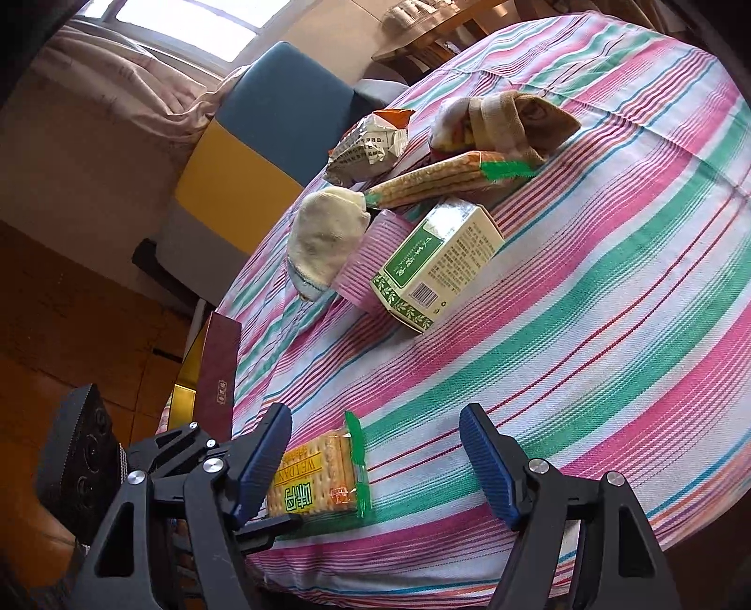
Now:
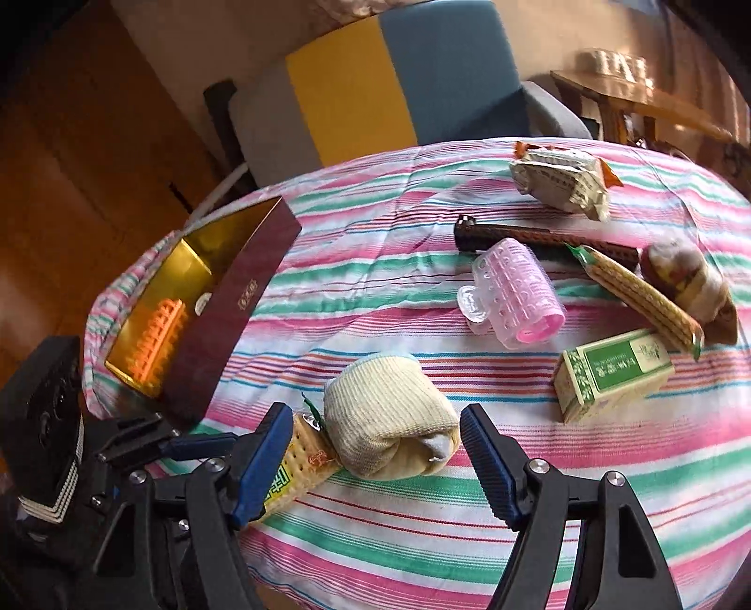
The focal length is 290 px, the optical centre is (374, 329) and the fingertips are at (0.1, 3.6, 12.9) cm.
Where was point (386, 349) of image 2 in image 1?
[301, 369]
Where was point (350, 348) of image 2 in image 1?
[283, 384]
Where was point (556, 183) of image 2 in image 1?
[354, 160]
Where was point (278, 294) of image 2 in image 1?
[242, 380]
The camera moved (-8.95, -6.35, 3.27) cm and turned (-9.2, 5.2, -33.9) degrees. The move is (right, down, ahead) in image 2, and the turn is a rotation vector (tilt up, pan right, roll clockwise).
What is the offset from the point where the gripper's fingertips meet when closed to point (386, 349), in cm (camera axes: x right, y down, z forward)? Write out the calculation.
In image 1: (301, 369)
Lens distortion: small
Without the rotation = (301, 369) rotated by (9.2, -5.2, 33.9) degrees = (277, 269)
Disparity in x = 277 − 386 = -109 px
Pixels from centre = 277 − 374 = -97 px
Depth = (focal length × move right − pixels from centre × move ahead) ÷ disparity = (290 × (-8.95) − (-97) × 3.27) ÷ (-109) = (-2595.5 − (-317.19)) ÷ (-109) = -2278.31 ÷ (-109) = 20.9 cm
Right of the camera = (x − centre x) × depth ÷ focal length = (386 − 374) × 20.9 ÷ 290 = 0.9 cm
Down from the camera = (y − centre y) × depth ÷ focal length = (349 − 329) × 20.9 ÷ 290 = 1.4 cm
Offset = (right, down, depth) − fingertips = (0.9, 1.4, 20.9) − (0.1, 3.6, 12.9) = (0.8, -2.2, 8.0) cm
Between the fingers? no
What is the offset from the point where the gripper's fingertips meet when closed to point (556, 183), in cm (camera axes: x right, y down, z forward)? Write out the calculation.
In image 1: (354, 160)
Lens distortion: too large to triangulate
Depth ≈ 18.7 cm
Right of the camera ≈ 15.5 cm
Down from the camera ≈ -12.5 cm
Offset = (right, down, depth) − fingertips = (15.5, -12.5, 18.7) − (0.1, 3.6, 12.9) = (15.4, -16.1, 5.8) cm
Between the fingers? no
